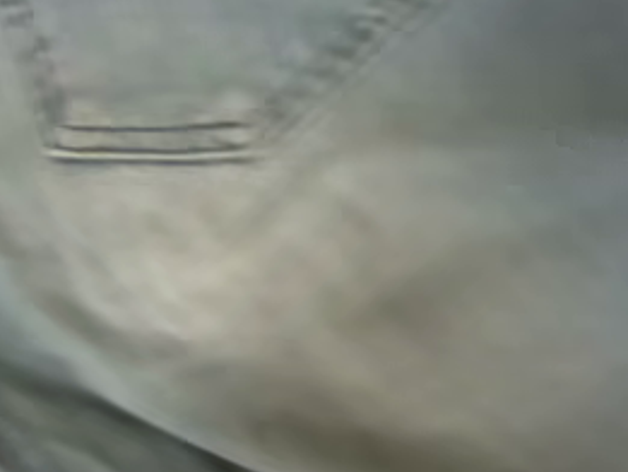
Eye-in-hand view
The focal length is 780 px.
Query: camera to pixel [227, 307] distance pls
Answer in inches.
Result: 9.2 inches or so.
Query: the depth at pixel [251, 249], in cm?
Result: Pixel [251, 249] sits about 23.1 centimetres away.
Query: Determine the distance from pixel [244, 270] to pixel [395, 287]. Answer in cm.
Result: Around 4.4 centimetres, point to point.
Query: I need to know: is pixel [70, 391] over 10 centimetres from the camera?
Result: Yes.
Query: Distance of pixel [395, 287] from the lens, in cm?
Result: 22.6 centimetres or so.
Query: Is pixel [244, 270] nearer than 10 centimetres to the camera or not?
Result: No.
